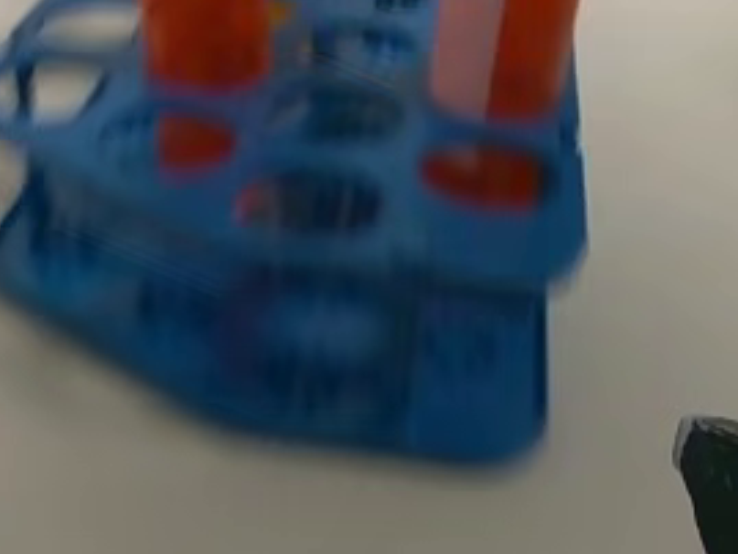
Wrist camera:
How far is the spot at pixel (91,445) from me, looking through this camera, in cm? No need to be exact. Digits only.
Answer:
20
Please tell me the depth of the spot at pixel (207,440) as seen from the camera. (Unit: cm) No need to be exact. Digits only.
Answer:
21
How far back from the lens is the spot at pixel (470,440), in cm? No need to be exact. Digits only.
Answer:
21
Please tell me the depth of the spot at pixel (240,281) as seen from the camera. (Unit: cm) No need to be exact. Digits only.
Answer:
24
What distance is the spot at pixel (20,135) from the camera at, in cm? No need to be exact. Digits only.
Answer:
22
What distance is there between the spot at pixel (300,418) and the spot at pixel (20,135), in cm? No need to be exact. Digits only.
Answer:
8
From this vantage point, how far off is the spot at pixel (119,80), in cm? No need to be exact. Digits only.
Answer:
24
